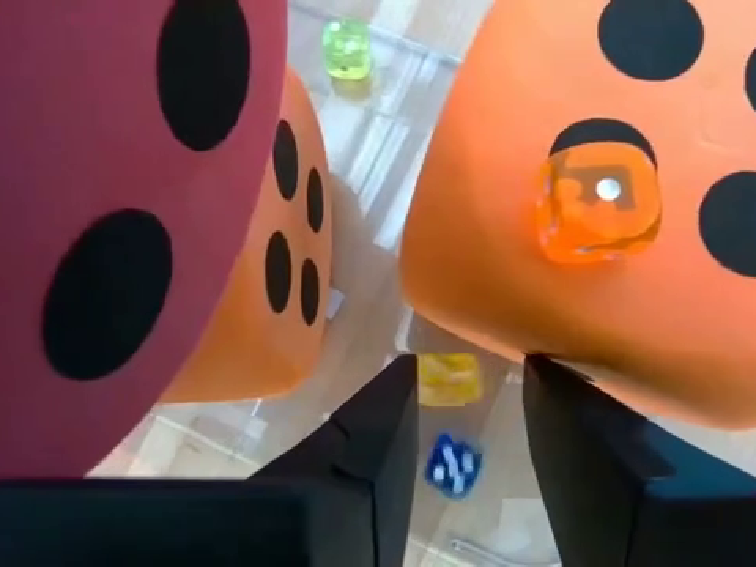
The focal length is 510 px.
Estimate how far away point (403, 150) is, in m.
0.208
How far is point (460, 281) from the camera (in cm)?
11.4
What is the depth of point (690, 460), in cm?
6.3
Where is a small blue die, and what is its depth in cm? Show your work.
Pixel: (454, 459)
Edges: (429, 455), (477, 479)
Size in the image = sqrt((477 - 429)**2 + (479 - 455)**2) = 54 px
Physical size ~ 1.8 cm
Distance from the camera = focal length * physical size / size in the image = 510 * 1.8 / 54 = 17.0 cm
